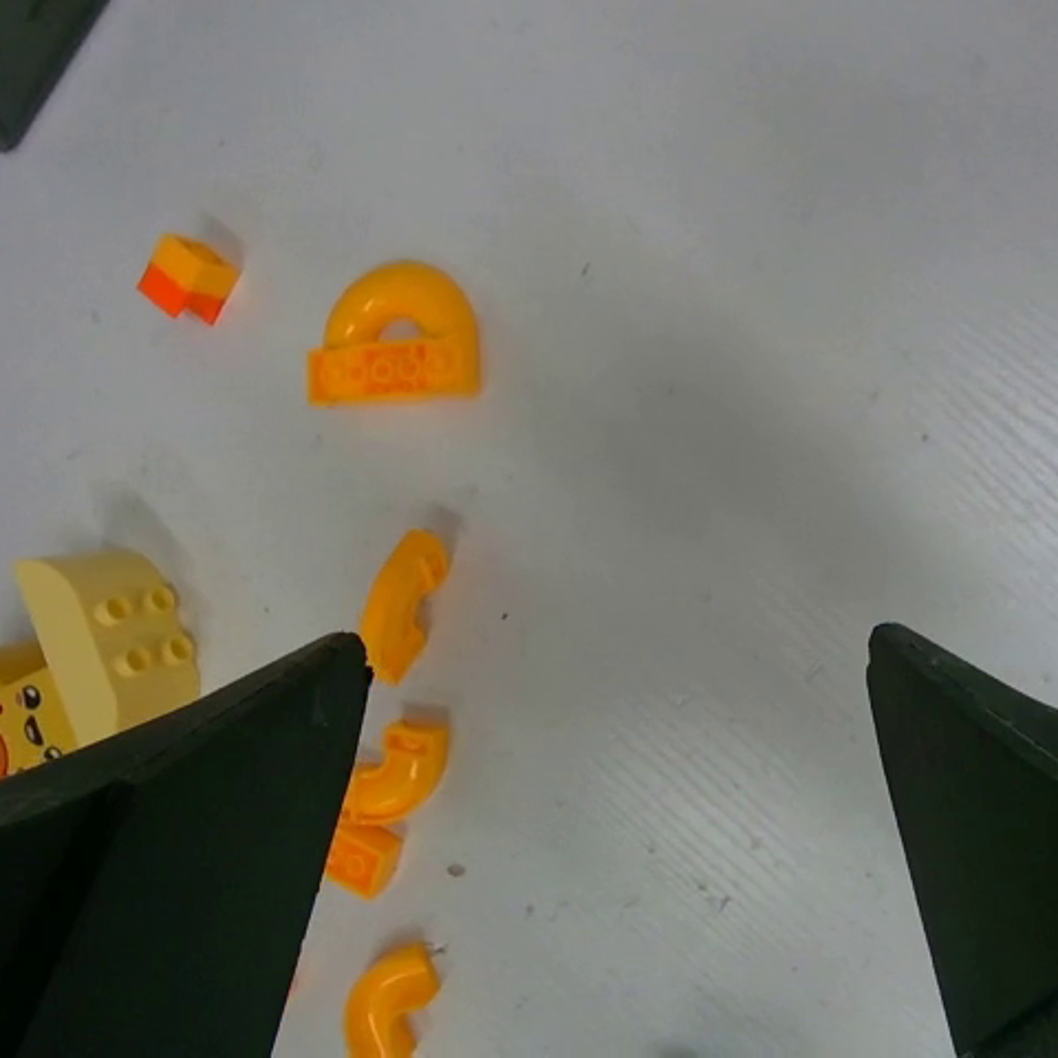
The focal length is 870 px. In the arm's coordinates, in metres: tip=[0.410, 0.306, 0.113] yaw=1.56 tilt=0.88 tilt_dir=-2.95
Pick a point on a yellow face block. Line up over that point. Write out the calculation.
Yellow face block: at (104, 616)
Where the gripper would land: (703, 603)
Offset right in the picture ≈ -0.168 m
Offset up in the picture ≈ -0.003 m
Picture right, in the arm's axes = (cos(yaw), sin(yaw)) = (cos(1.56), sin(1.56)) = (0.011, 1.000)
Picture up, in the arm's axes = (-sin(yaw), cos(yaw)) = (-1.000, 0.011)
Move = offset right × picture right + offset up × picture up = -0.168 × (0.011, 1.000) + (-0.003) × (-1.000, 0.011) = (0.001, -0.168) m
New position = tip + move = (0.410, 0.306) + (0.001, -0.168) = (0.411, 0.138) m
Distance to move = √(0.001² + (-0.168)²) = 0.168 m
Already lined up (within 0.02 m)? 0.168 ≥ 0.02, so no
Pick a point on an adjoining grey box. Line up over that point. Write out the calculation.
Adjoining grey box: at (3, 49)
Where the gripper would land: (703, 603)
Offset right in the picture ≈ -0.198 m
Offset up in the picture ≈ 0.161 m
Picture right, in the arm's axes = (cos(yaw), sin(yaw)) = (cos(1.56), sin(1.56)) = (0.011, 1.000)
Picture up, in the arm's axes = (-sin(yaw), cos(yaw)) = (-1.000, 0.011)
Move = offset right × picture right + offset up × picture up = -0.198 × (0.011, 1.000) + 0.161 × (-1.000, 0.011) = (-0.163, -0.196) m
New position = tip + move = (0.410, 0.306) + (-0.163, -0.196) = (0.247, 0.110) m
Distance to move = √((-0.163)² + (-0.196)²) = 0.255 m
Already lined up (within 0.02 m)? 0.255 ≥ 0.02, so no
